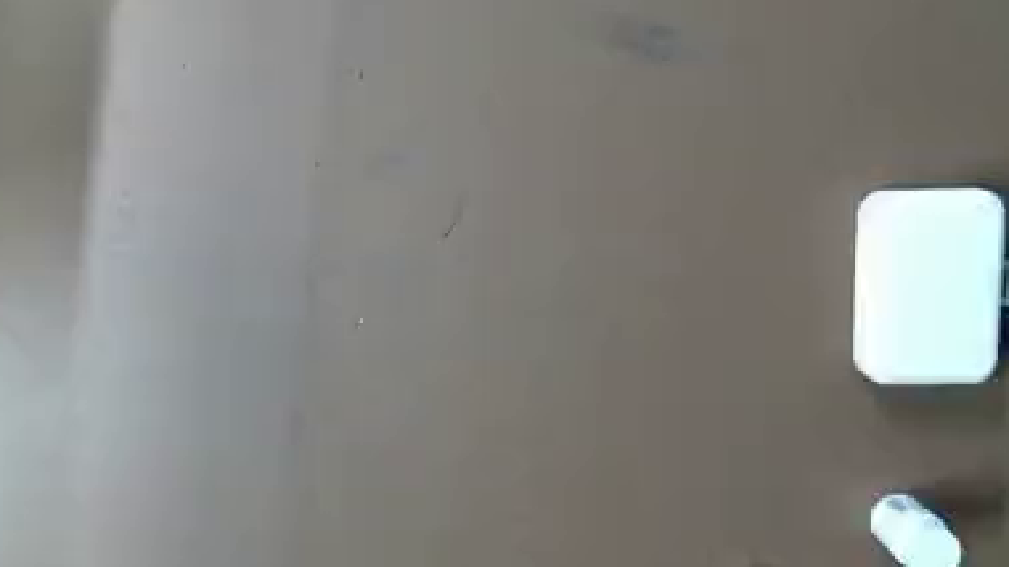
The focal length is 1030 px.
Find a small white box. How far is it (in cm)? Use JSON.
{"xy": [930, 245], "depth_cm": 55.8}
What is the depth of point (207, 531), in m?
0.629
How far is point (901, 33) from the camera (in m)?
0.573
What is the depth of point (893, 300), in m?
0.564
